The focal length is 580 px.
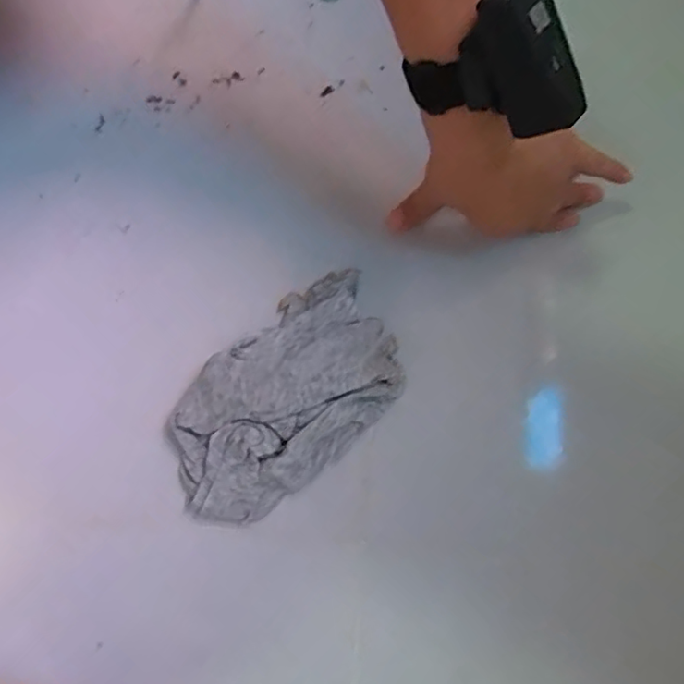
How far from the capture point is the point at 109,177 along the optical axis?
47.7cm

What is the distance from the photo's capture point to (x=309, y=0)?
505mm

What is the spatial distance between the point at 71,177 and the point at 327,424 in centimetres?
29.8

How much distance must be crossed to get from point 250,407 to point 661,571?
0.341 meters

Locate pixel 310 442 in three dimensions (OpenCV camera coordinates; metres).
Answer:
(-0.022, 0.068, 0.393)

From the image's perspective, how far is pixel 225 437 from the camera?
1.305ft

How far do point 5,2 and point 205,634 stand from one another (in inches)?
21.09

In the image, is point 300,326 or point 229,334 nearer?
point 300,326

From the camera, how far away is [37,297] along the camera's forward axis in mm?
467

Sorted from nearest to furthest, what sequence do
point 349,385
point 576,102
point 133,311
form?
point 576,102 < point 349,385 < point 133,311

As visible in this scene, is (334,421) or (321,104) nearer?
(334,421)

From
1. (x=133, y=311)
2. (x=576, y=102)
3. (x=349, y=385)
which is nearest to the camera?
(x=576, y=102)

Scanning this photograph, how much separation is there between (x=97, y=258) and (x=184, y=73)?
0.174 meters

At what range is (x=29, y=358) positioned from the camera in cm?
46.0

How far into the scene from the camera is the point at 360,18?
49.5 centimetres

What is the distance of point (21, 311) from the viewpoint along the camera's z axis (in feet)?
1.527

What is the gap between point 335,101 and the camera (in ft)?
1.592

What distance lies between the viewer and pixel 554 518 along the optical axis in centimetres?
48.3

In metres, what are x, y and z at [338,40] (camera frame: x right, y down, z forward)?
(-0.003, -0.258, 0.494)

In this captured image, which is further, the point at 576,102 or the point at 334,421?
the point at 334,421

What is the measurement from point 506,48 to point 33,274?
1.285ft

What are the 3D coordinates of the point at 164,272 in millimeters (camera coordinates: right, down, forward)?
(-143, -56, 463)

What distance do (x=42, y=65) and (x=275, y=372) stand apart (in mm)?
340
